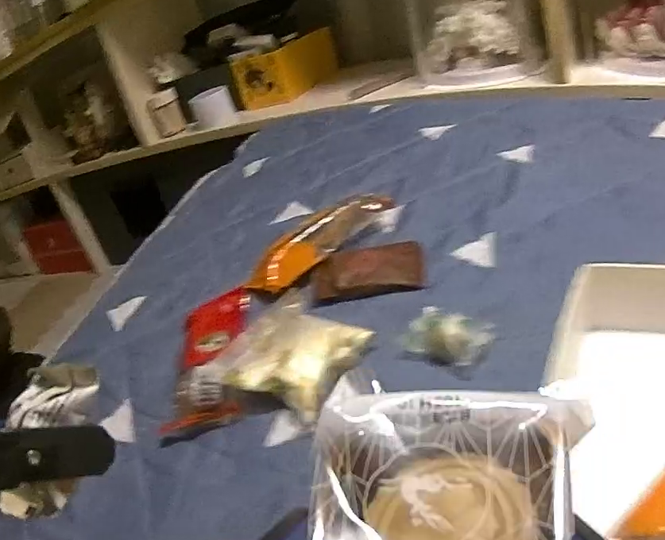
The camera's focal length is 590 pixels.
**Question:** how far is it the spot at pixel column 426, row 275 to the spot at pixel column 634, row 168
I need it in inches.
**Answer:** 8.9

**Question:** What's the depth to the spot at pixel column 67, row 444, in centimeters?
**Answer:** 17.3

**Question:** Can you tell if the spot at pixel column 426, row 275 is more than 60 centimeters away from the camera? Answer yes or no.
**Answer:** no

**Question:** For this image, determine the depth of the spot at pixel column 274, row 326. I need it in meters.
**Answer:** 0.425

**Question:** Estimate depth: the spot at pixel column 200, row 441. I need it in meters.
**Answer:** 0.384

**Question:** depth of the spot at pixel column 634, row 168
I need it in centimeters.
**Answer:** 48.6

